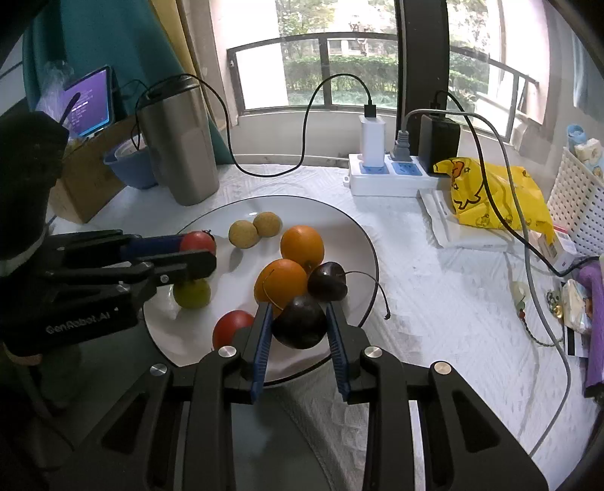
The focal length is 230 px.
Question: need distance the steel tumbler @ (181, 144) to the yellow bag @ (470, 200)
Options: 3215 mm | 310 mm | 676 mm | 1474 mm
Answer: 310 mm

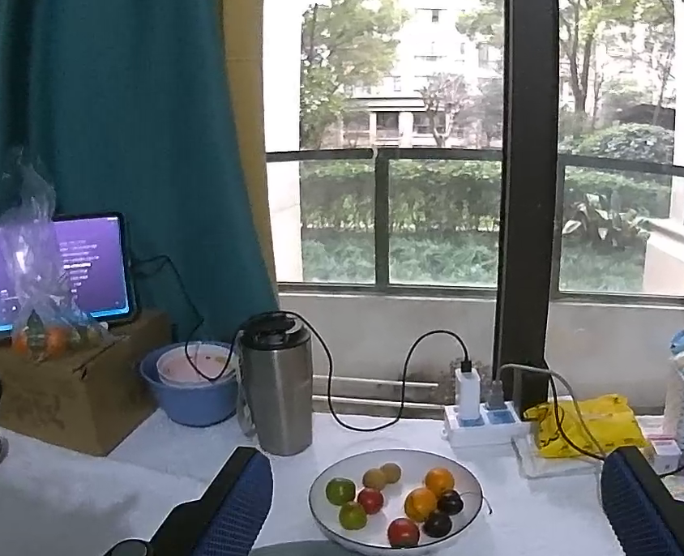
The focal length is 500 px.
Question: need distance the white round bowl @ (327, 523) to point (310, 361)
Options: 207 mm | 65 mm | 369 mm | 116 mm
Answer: 207 mm

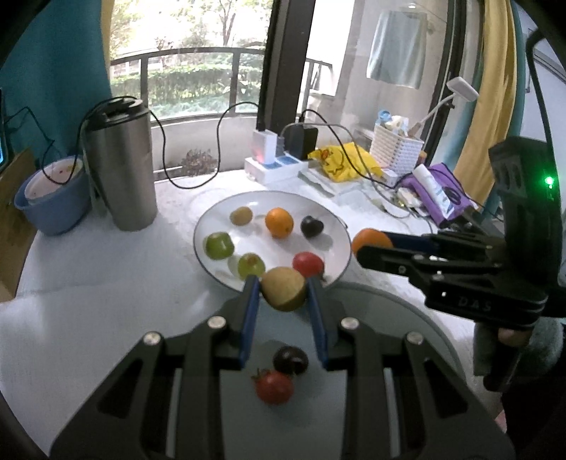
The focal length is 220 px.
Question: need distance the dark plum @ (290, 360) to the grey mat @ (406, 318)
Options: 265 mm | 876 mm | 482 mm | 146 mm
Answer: 146 mm

